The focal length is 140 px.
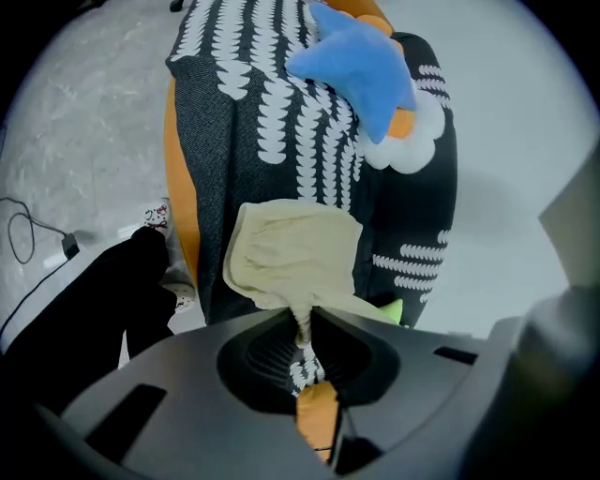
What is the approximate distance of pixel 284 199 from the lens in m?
0.213

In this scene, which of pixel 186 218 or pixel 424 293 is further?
pixel 424 293

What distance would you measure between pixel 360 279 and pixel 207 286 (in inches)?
19.14

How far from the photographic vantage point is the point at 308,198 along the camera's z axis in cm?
25.4

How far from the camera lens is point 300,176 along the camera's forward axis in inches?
9.05

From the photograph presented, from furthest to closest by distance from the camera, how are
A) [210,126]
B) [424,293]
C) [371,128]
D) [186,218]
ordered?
[424,293], [371,128], [186,218], [210,126]

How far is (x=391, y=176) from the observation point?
1.333 feet

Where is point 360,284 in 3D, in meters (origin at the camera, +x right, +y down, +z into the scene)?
(0.218, 0.173, 0.498)

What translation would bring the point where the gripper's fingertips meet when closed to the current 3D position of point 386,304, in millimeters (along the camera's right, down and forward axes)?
(364, 237, 430)

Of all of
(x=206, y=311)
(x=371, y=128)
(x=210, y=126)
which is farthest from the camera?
(x=371, y=128)

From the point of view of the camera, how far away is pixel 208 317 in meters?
0.181

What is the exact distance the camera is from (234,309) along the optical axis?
196mm

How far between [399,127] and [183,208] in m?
0.526

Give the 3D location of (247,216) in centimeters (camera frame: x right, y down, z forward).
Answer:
(-7.0, -2.9, 17.2)

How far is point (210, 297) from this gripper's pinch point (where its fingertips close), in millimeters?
157

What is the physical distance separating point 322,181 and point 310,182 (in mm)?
34

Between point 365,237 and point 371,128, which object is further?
point 365,237

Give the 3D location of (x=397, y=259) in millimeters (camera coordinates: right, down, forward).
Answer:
(362, 78, 476)

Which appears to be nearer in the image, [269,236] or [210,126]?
[210,126]

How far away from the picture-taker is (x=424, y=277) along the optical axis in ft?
1.416

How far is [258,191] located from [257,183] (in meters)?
0.012

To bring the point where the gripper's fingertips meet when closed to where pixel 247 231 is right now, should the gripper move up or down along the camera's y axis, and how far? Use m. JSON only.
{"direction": "up", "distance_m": 0.063}

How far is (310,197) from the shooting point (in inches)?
10.12

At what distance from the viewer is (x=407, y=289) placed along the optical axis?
0.477 meters

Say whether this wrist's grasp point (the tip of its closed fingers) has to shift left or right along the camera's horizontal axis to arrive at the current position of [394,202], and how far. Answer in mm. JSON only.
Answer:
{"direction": "right", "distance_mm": 308}

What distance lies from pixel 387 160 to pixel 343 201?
0.201 m

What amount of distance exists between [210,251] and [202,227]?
31 mm
